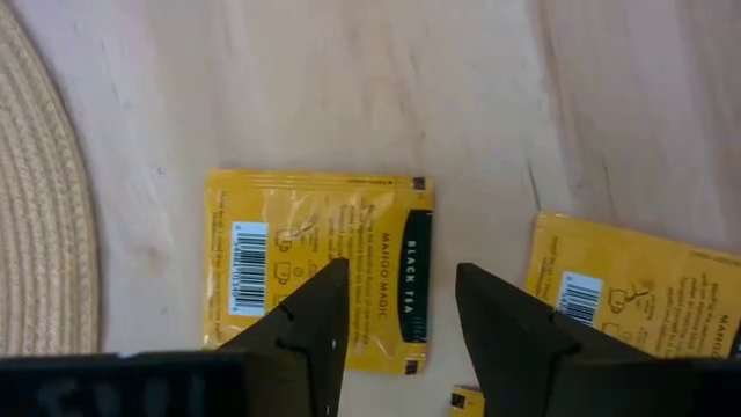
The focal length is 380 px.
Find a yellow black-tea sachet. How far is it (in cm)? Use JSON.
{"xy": [313, 261], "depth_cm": 12.2}
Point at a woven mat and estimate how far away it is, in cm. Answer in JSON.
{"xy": [42, 209], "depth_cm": 13.0}
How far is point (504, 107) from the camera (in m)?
0.122
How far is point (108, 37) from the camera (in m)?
0.129
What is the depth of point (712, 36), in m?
0.117
